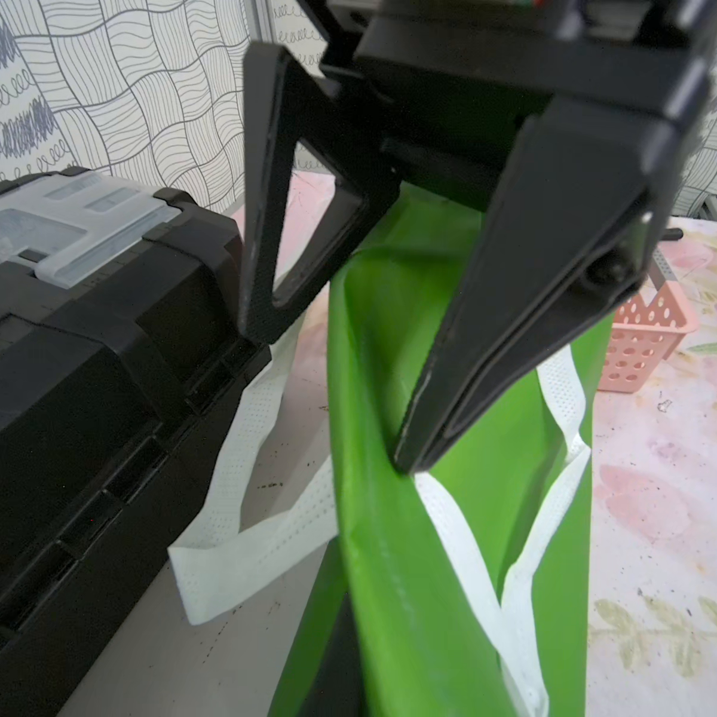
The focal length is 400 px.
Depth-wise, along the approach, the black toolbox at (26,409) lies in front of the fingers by 7.8 centimetres.
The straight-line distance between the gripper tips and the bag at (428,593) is 2.6 centimetres.
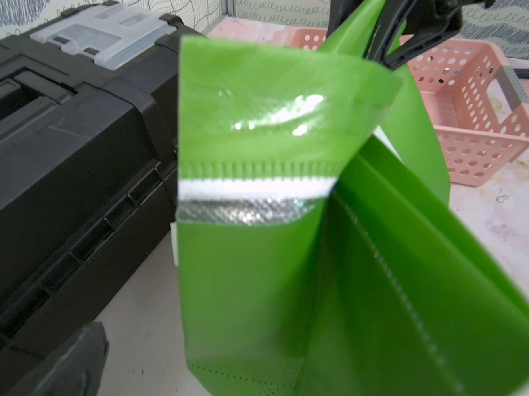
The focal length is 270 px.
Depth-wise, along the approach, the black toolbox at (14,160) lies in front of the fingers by 9.3 centimetres.
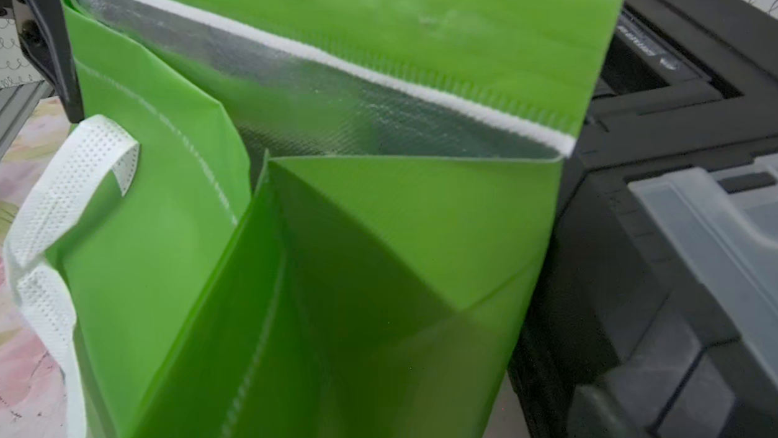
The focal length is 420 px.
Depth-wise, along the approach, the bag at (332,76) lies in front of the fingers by 4.8 centimetres.
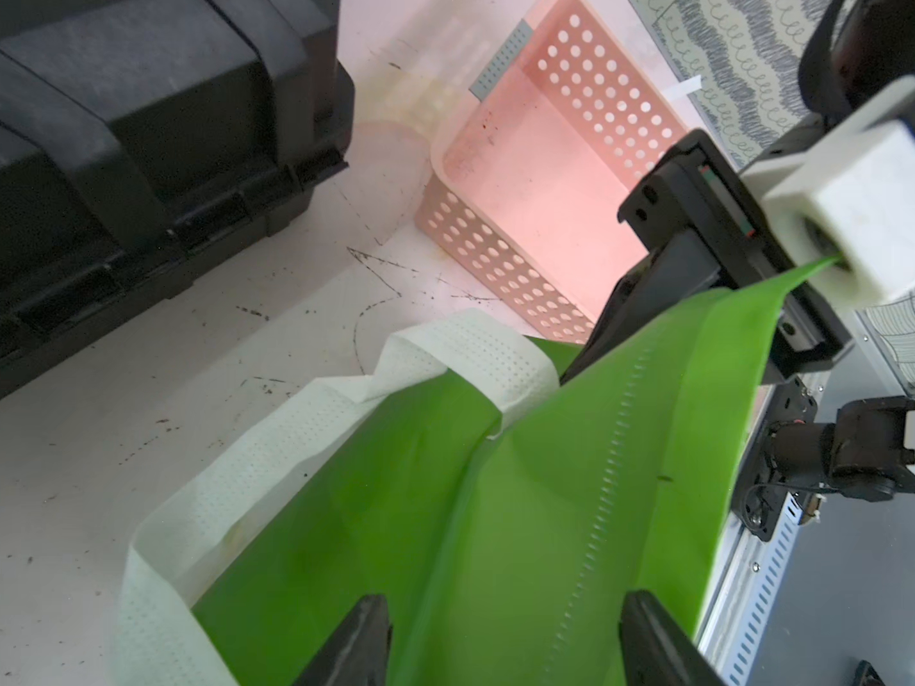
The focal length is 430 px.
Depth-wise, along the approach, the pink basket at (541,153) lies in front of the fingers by 39.4 centimetres.
